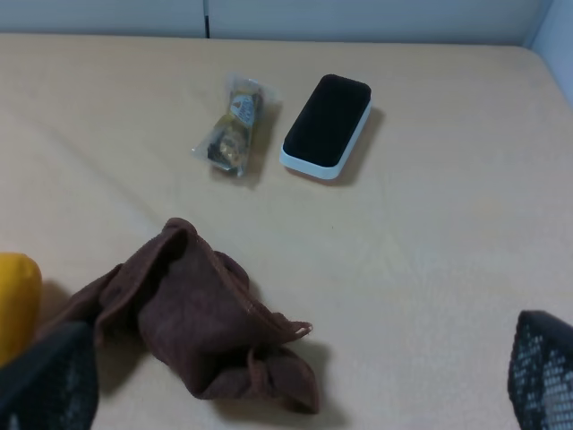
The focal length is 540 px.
[request] Tell me how far into the scene the spot at <369, 389> sits, measured from the camera. (in cm) Number only.
[reply] 38.4
[request] What's the depth to the spot at <391, 109> (cm)? Number only.
[reply] 58.5
[request] The spot at <54, 38> is how far from the camera (cm)? Number only.
[reply] 62.9
